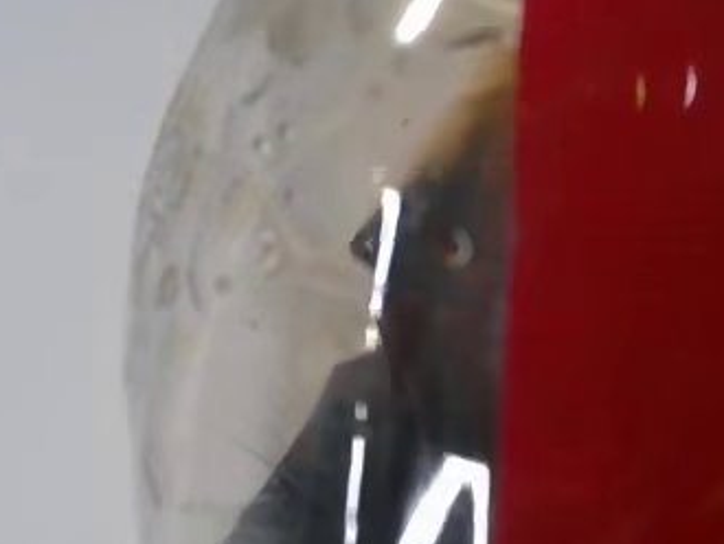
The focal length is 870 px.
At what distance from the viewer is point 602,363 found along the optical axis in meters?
0.138

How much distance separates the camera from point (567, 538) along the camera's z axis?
0.118 m

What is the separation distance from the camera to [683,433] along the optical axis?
0.436 ft

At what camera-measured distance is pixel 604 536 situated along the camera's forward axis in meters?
0.120
